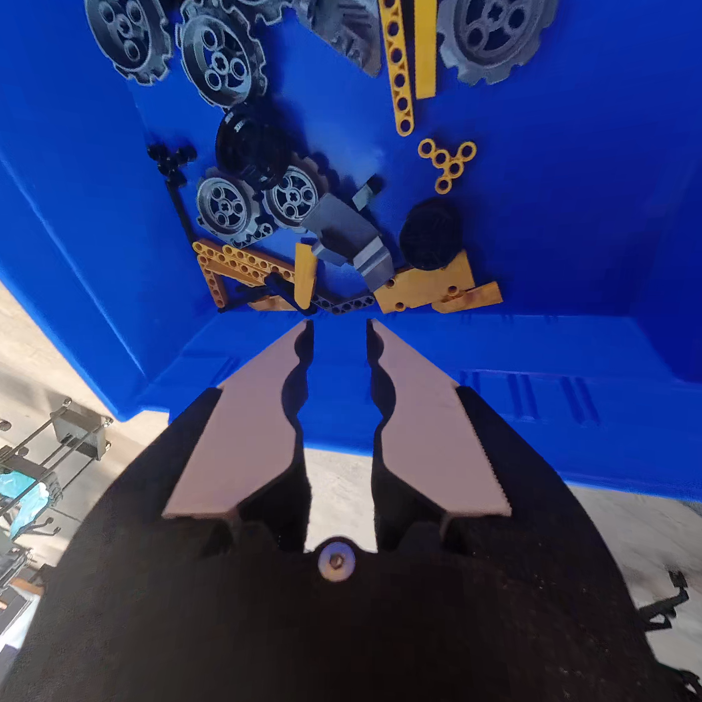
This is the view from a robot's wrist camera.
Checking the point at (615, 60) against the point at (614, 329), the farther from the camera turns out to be the point at (614, 329).
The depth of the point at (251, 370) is 4.0 inches.
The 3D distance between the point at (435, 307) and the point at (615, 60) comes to 4.8 inches.
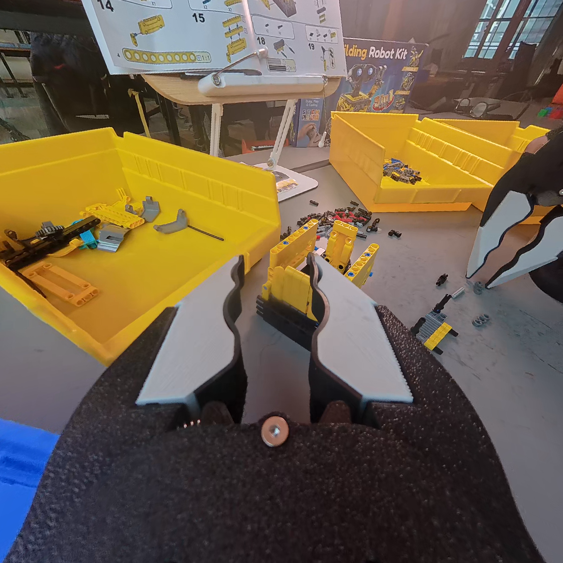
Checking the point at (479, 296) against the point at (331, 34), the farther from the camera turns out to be the point at (331, 34).
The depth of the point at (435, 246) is 13.6 inches.
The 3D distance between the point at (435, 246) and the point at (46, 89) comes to 98.6 inches.
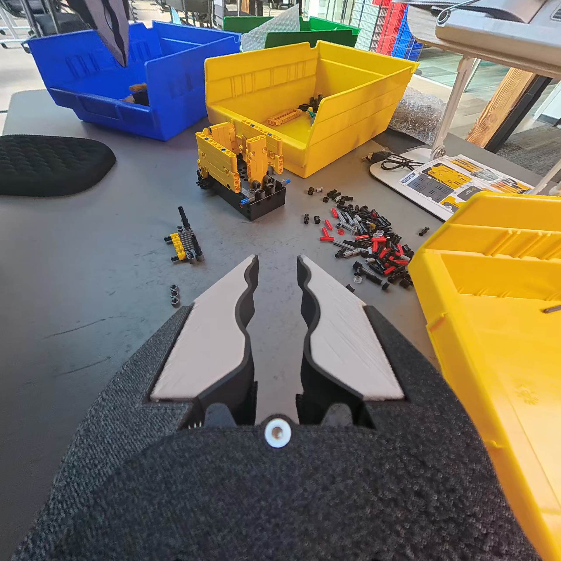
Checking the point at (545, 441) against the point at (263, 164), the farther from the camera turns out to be the point at (263, 164).
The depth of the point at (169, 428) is 2.2 inches.
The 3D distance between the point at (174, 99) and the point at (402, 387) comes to 19.2 inches.
